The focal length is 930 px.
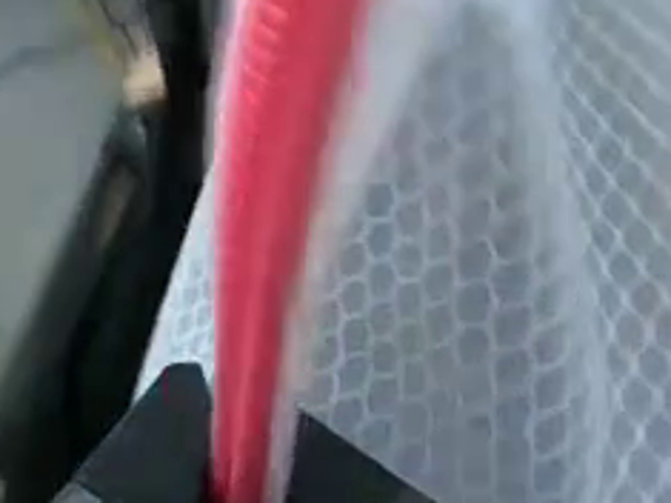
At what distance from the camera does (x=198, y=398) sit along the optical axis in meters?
0.094

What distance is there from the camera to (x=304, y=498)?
0.074 metres

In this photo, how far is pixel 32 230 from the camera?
263.0cm

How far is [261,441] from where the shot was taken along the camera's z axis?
8.0cm

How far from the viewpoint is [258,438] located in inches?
3.20

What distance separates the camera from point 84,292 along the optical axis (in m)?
0.724

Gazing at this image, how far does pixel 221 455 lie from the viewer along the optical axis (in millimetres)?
82

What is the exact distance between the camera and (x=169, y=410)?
9.0cm
